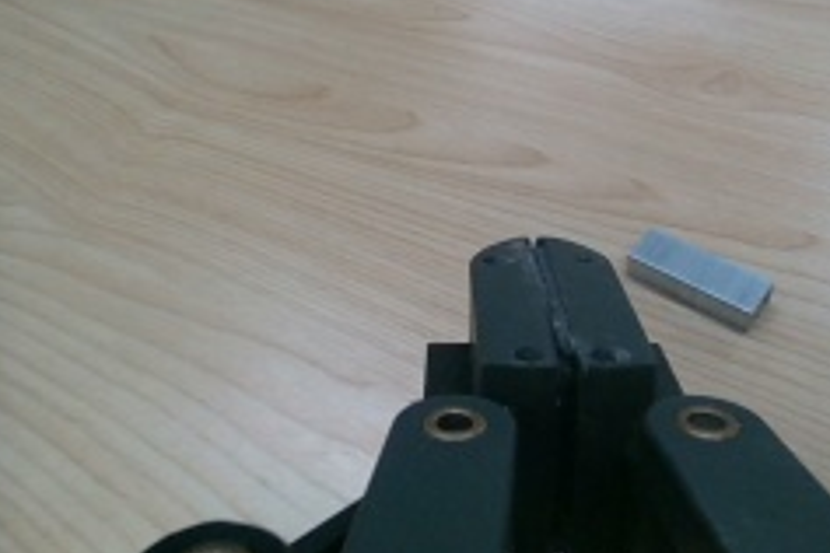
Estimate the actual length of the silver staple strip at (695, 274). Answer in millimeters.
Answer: Around 36 millimeters long.
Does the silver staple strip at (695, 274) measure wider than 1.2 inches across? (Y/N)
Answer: N
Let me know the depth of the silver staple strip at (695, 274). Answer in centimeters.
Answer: 19.8 centimeters.
